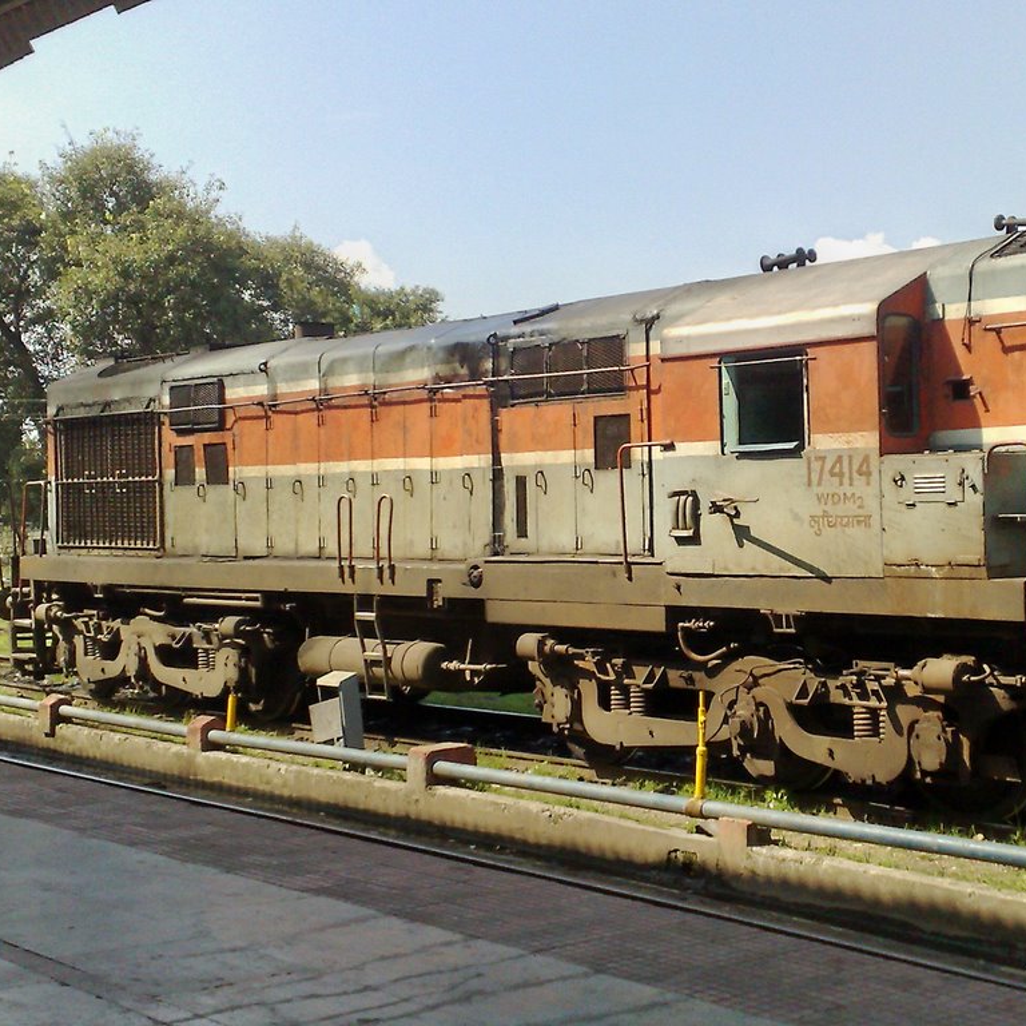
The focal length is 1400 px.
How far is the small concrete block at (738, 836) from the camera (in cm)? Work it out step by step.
Endpoints: (714, 836), (770, 836)
Physical size ~ 32.8 cm
Size in the image = 770 - 714 = 56 px
Distance from the camera = focal length * physical size / size in the image = 1400 * 32.8 / 56 = 820.0 cm
